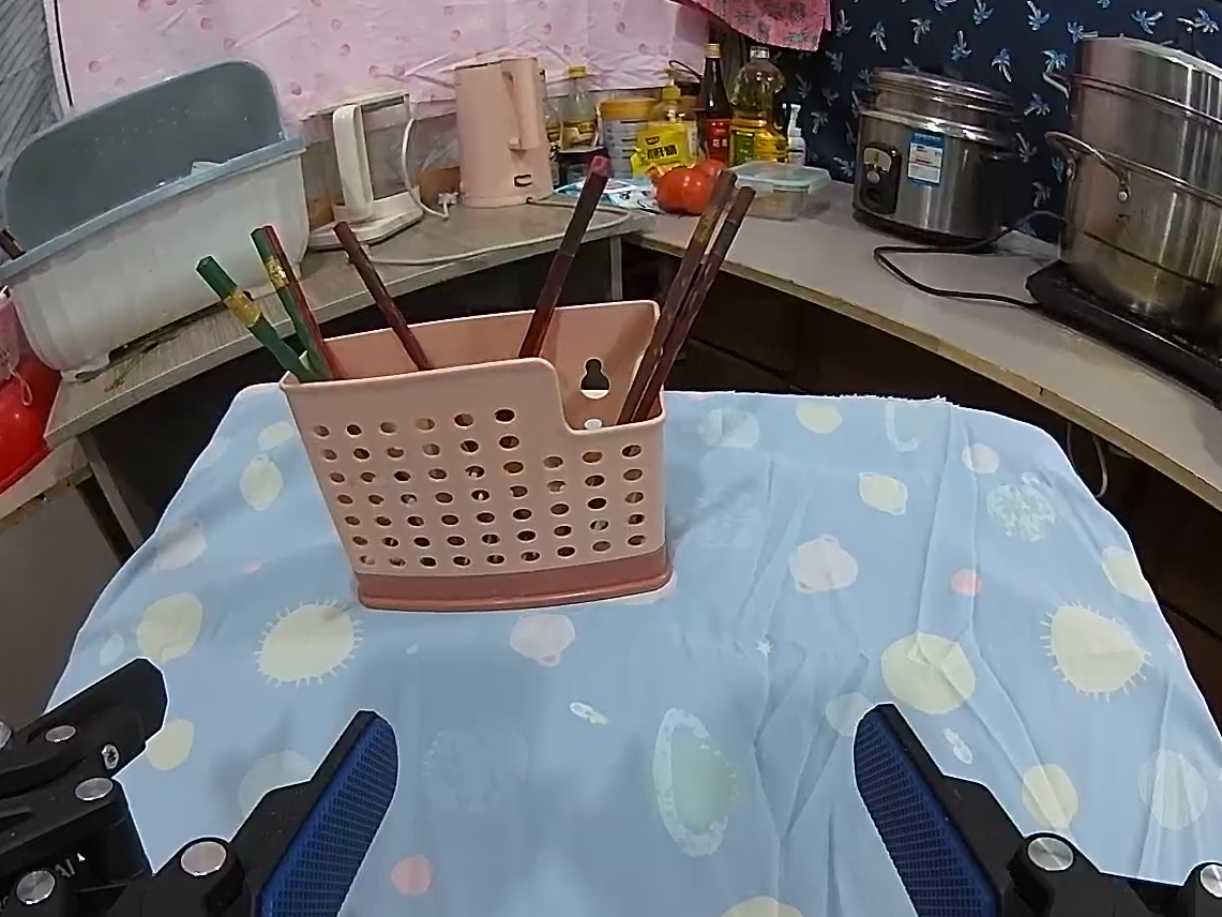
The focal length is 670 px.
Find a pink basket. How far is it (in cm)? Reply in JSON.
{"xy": [482, 480], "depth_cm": 32.1}
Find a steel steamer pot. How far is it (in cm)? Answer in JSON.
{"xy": [1148, 224], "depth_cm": 48.7}
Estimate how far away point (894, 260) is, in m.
0.776
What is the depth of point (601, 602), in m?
0.372
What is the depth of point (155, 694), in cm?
13.1
